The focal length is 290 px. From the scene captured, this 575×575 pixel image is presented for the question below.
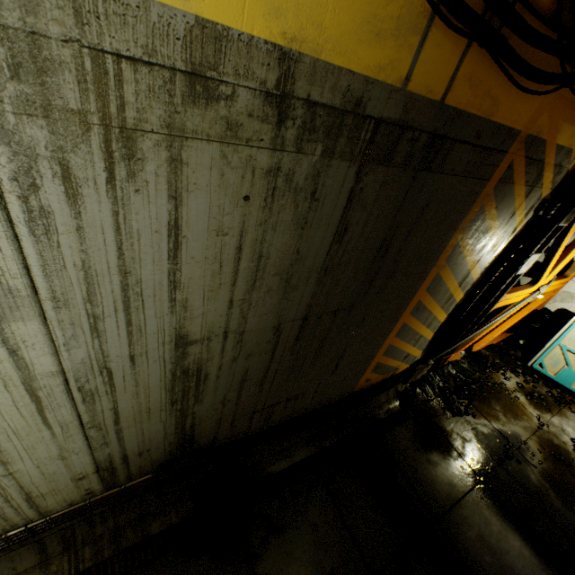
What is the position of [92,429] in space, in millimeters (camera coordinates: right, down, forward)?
(-1740, 1268, 2561)

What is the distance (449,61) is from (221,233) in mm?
1914

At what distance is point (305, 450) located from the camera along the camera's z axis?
5.21 m

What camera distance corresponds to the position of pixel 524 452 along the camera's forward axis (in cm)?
634

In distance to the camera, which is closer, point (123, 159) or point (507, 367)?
point (123, 159)

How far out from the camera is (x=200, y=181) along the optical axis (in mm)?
1652

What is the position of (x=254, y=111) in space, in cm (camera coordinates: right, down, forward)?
(-18, -95, 155)

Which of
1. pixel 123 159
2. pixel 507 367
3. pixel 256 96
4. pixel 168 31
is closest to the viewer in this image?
pixel 168 31

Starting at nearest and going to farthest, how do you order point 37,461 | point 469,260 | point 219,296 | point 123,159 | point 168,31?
point 168,31 < point 123,159 < point 219,296 < point 37,461 < point 469,260

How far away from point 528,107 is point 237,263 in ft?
9.80

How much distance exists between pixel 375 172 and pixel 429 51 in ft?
2.50

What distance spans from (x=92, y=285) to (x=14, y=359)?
0.71 m

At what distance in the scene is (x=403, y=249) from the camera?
3119 mm

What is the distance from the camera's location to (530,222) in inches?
167

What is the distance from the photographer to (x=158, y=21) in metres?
1.17

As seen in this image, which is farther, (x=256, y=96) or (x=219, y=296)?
(x=219, y=296)

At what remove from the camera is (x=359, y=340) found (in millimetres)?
4059

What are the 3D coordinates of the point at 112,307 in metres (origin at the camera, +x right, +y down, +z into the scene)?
(-1.15, 0.13, 1.89)

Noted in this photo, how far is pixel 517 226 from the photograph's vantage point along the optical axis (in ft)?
13.7

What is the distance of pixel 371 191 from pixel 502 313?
21.8 ft

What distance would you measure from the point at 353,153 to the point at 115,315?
1987mm

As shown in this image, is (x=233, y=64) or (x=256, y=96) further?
(x=256, y=96)

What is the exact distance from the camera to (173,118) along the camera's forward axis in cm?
140
